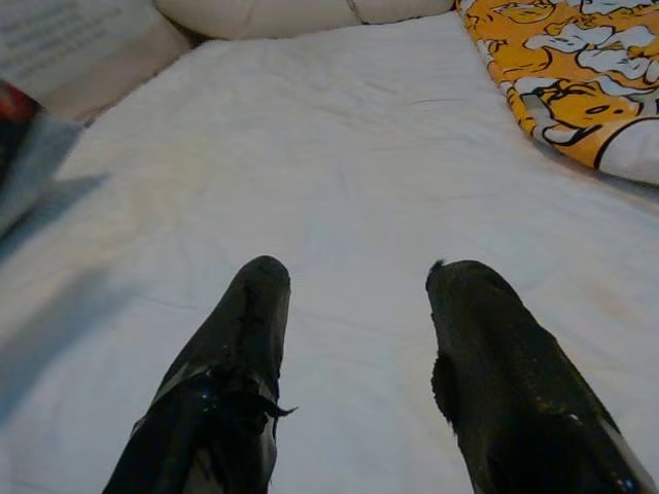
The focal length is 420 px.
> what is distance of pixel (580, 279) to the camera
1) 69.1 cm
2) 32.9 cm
2
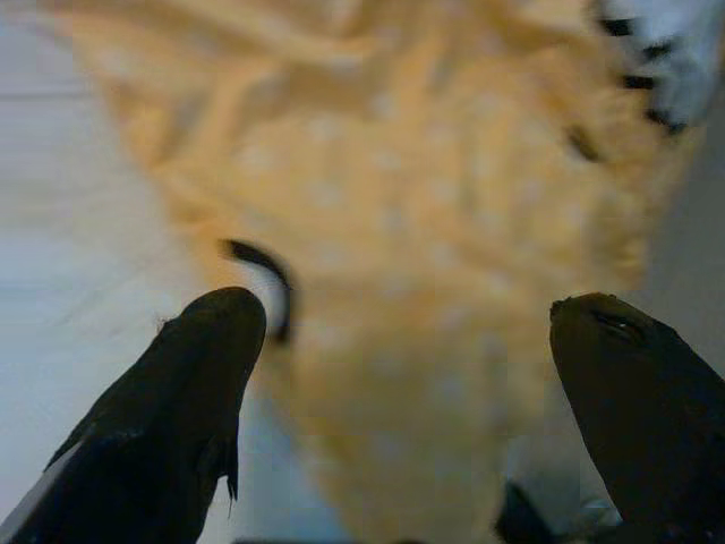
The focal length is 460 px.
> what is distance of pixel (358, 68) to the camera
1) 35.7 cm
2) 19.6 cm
2
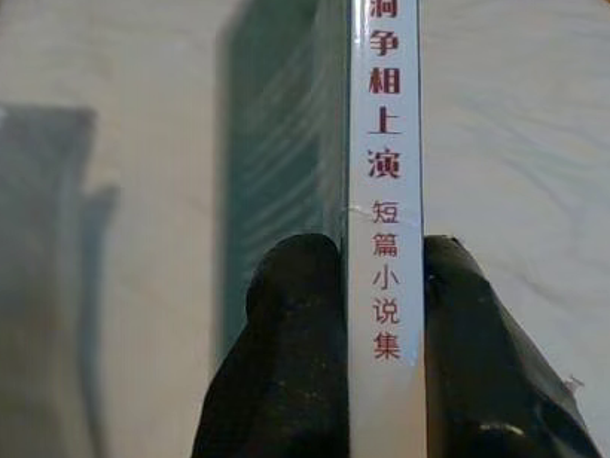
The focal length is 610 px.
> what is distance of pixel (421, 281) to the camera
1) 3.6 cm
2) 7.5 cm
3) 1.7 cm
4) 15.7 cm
2
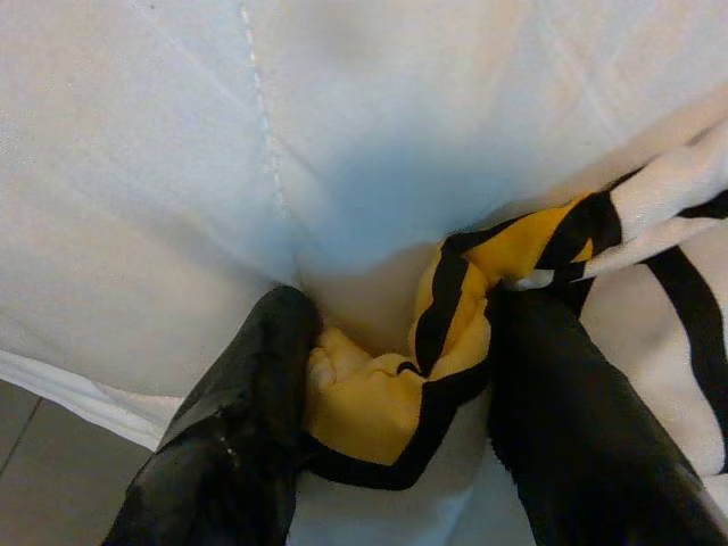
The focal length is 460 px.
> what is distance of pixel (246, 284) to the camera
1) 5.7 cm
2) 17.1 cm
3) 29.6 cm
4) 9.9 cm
4
